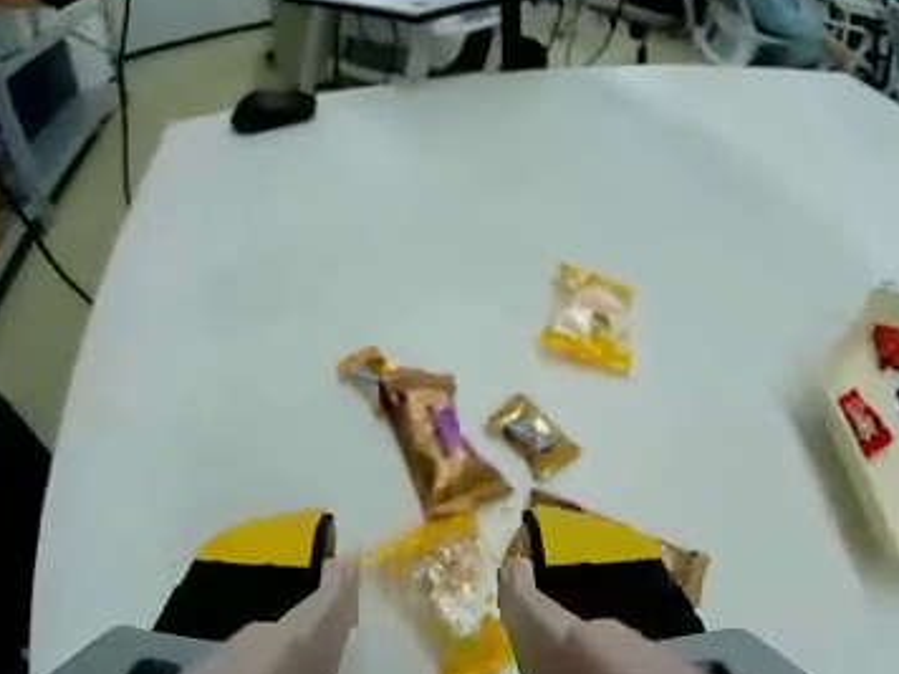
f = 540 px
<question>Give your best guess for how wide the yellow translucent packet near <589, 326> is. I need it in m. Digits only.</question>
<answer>0.045</answer>
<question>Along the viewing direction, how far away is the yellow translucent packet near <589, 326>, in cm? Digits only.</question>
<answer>28.5</answer>
